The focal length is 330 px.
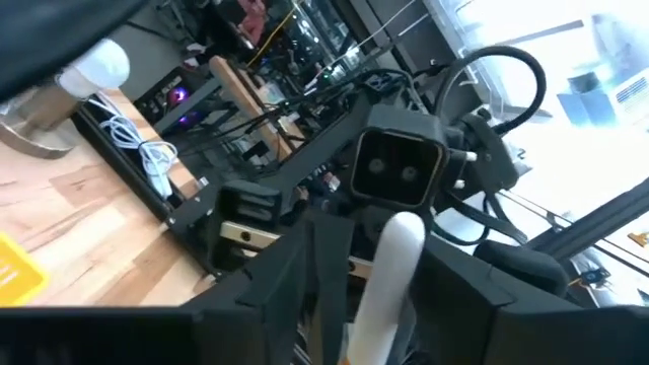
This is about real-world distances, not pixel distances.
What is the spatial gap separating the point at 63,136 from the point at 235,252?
372 millimetres

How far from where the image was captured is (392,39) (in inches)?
148.11

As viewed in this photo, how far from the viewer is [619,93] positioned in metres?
2.250

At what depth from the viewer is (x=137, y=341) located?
0.118ft

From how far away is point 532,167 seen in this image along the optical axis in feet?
11.697

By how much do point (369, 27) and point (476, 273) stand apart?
4.138m

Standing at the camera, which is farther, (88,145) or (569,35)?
(569,35)

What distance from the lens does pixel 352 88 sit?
1.637ft

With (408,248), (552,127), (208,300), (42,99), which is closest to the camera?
(208,300)

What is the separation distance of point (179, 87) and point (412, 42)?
2.709 meters

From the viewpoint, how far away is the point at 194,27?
4.149m

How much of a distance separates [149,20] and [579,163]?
15.850 feet

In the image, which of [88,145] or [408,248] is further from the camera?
[88,145]

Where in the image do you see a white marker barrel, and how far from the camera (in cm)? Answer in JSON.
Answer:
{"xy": [388, 274], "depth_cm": 8.4}

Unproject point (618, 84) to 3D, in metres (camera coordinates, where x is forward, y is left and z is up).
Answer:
(2.241, -2.010, 0.697)

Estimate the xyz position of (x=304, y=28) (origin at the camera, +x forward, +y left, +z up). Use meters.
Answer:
(3.654, 0.244, 1.752)

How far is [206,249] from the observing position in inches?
20.47

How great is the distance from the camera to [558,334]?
0.045 m
